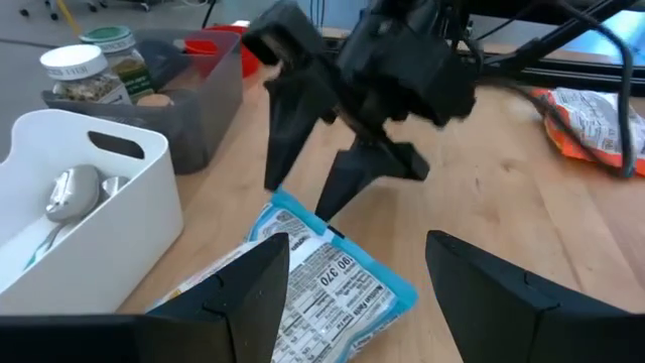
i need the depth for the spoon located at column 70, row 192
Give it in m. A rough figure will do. I'd estimate 0.27 m.
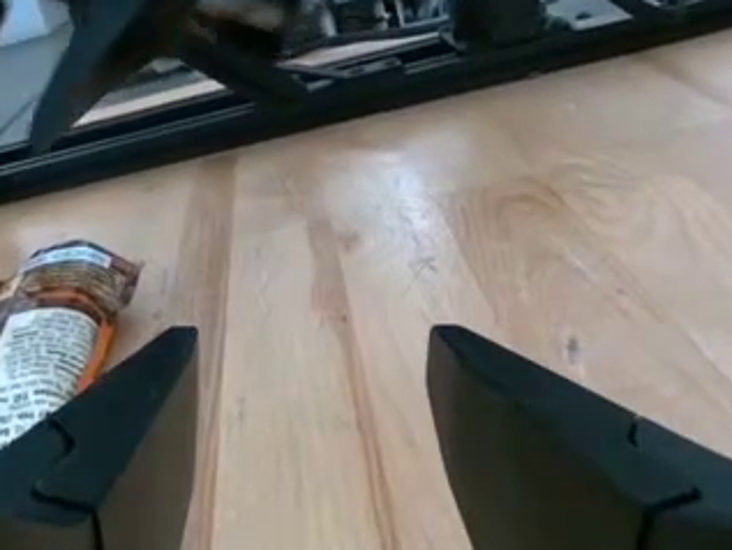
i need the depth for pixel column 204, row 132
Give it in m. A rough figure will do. I'd estimate 0.45 m.
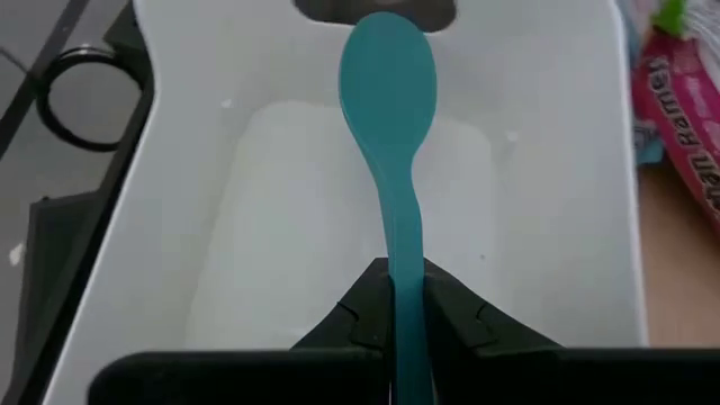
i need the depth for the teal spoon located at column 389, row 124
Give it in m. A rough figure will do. I'd estimate 0.11 m.
